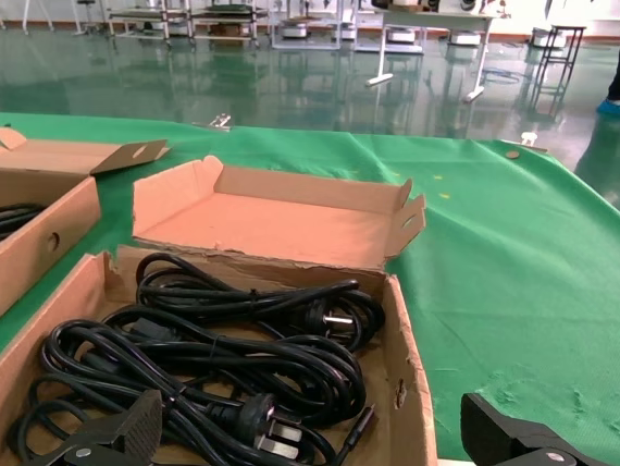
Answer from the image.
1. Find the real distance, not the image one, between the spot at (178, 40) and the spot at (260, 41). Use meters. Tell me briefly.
About 0.95 metres apart.
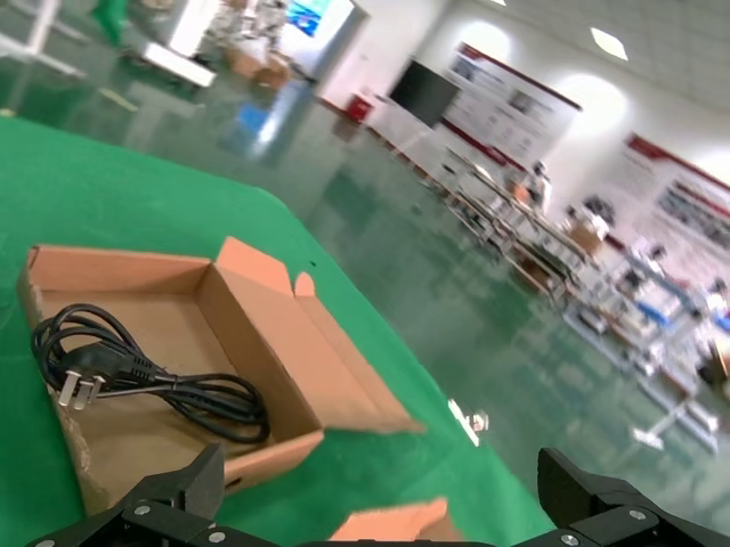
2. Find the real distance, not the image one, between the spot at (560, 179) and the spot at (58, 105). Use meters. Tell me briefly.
About 4.84 metres apart.
